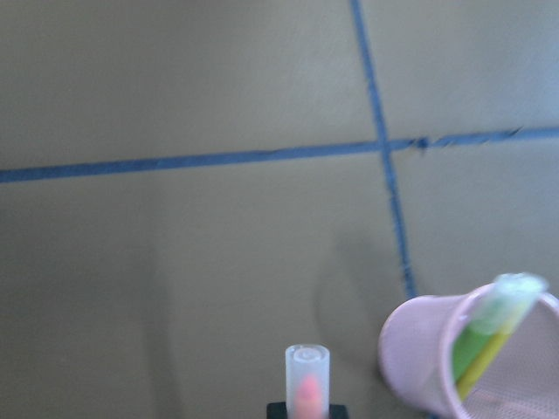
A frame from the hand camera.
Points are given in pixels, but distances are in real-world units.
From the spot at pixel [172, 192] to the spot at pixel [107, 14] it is 168 mm.
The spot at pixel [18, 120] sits 316 mm from the camera.
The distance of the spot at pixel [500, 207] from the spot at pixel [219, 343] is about 264 mm.
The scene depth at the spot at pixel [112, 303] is 294 mm.
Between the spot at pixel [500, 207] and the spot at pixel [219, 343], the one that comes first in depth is the spot at pixel [219, 343].
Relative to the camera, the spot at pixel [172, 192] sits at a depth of 319 mm.
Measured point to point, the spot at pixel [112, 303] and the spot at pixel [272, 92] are 212 mm apart.
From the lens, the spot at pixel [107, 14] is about 346 mm away.
